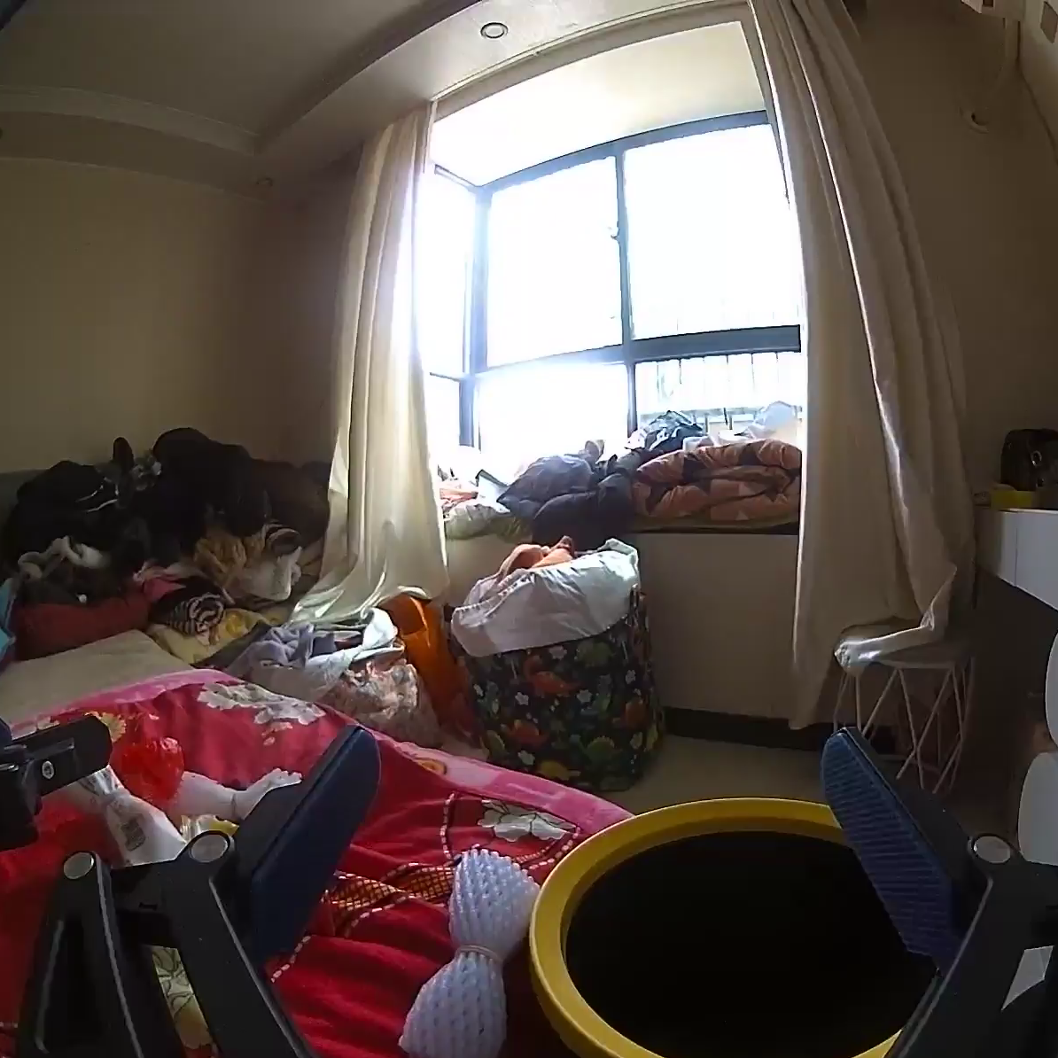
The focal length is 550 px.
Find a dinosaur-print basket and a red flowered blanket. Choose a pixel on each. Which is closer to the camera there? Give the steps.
Dinosaur-print basket: at (573, 710), depth ≈ 128.8 cm
Red flowered blanket: at (377, 937), depth ≈ 25.8 cm
Compare the depths: 25.8 < 128.8
Answer: red flowered blanket
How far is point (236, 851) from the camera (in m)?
0.07
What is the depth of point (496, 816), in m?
0.41
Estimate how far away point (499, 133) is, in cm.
203.8
